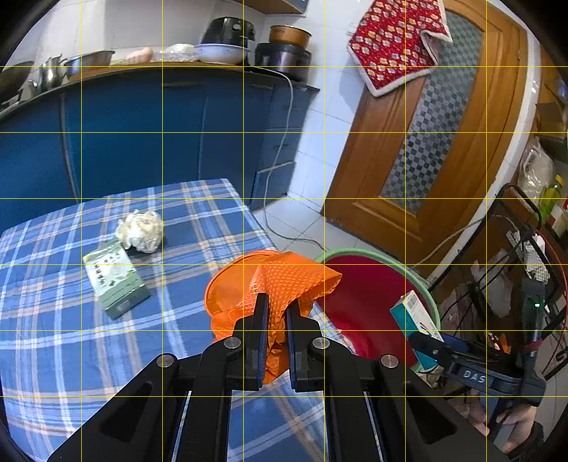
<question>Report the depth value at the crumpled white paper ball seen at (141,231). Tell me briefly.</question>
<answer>It's 221 mm away.</answer>
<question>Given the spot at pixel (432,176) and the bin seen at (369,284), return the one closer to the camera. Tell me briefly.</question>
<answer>The bin seen at (369,284) is the nearer one.</answer>
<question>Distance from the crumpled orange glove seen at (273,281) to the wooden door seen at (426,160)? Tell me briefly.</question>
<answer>About 1206 mm.</answer>
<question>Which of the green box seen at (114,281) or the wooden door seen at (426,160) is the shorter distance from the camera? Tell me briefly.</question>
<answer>The green box sits closer.</answer>
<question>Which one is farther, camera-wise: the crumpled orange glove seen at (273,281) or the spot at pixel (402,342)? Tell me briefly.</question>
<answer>It's the spot at pixel (402,342).</answer>
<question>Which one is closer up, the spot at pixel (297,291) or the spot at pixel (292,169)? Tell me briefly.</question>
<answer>The spot at pixel (297,291) is the nearer one.</answer>
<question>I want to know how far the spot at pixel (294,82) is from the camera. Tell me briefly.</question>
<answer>868 mm, roughly.</answer>
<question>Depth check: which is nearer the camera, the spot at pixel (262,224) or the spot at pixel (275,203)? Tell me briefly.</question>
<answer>That's the spot at pixel (262,224).</answer>
